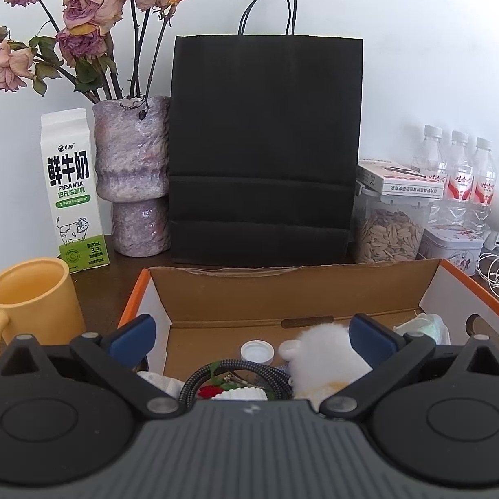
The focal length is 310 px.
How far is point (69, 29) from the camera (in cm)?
23.8
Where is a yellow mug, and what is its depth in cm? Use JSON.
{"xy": [31, 304], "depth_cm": 20.4}
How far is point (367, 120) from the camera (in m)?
0.461
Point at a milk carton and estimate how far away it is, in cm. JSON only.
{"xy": [71, 190], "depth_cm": 36.1}
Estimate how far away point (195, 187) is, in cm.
41.2
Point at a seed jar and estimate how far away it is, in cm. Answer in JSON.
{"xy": [389, 230], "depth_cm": 40.8}
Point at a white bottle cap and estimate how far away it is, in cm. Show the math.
Pixel: (257, 352)
Endpoints: (240, 347), (274, 355)
Size in the image = sqrt((274 - 240)^2 + (355 - 347)^2) = 35 px
Physical size: about 3.2 cm
Depth = focal length * physical size / size in the image = 310 * 3.2 / 35 = 28.3 cm
